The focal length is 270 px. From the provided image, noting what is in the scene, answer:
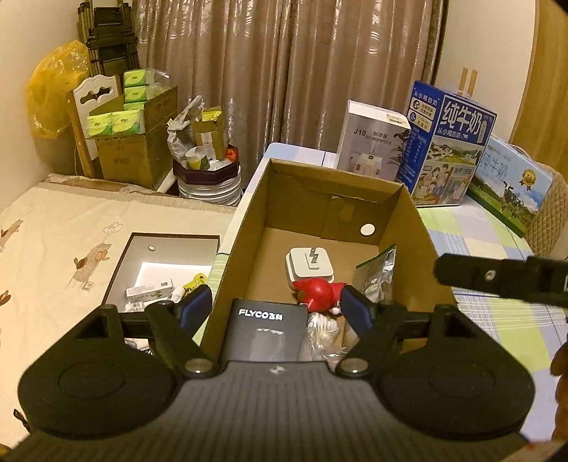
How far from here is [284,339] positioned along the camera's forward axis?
0.237 m

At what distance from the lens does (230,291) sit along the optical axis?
0.238 m

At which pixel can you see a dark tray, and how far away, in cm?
[117, 269], 54.3 cm

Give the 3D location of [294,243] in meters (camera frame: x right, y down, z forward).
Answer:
(0.028, 0.030, 0.433)

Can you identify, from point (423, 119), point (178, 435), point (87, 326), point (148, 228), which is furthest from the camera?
point (148, 228)

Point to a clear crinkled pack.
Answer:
[323, 334]

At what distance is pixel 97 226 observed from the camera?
2.609 feet

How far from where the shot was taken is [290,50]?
4.040 ft

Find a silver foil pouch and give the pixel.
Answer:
[378,273]

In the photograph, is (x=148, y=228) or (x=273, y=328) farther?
(x=148, y=228)

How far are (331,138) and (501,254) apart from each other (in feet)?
4.049

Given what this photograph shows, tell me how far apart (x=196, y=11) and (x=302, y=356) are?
1728 millimetres

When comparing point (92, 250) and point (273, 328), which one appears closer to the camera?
point (273, 328)

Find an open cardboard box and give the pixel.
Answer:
(245, 248)

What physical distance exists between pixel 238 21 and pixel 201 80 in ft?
1.432

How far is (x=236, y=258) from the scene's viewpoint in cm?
25.0

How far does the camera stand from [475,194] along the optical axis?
638 mm

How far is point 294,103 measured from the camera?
1.421 m

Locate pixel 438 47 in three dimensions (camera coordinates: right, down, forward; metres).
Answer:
(0.900, -0.991, 1.030)

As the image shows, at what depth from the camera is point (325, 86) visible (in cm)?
134.4

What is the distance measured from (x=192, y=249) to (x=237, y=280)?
0.444 m

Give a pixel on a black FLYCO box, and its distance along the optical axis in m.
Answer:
(266, 330), 0.243 m

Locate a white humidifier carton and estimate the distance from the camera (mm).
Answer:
[373,145], 501 mm
